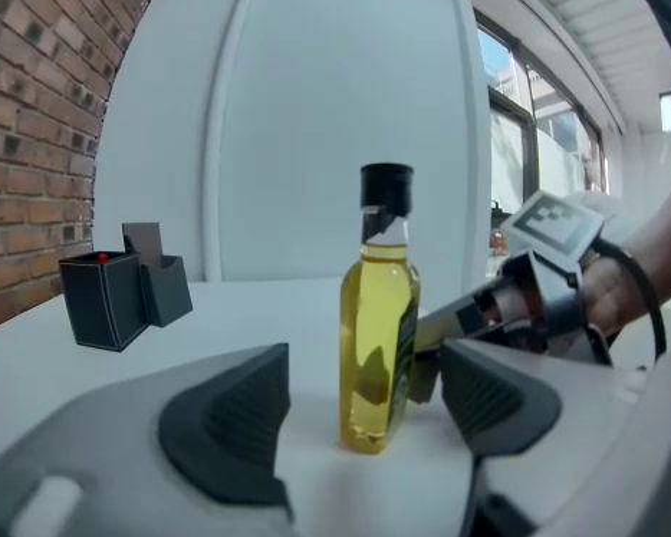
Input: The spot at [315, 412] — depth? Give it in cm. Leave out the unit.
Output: 18.7
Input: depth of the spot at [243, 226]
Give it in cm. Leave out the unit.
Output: 55.7
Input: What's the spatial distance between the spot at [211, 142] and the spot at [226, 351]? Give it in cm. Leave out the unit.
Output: 50.0
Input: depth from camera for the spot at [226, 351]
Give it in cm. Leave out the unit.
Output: 27.3
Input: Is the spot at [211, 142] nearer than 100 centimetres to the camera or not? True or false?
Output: True
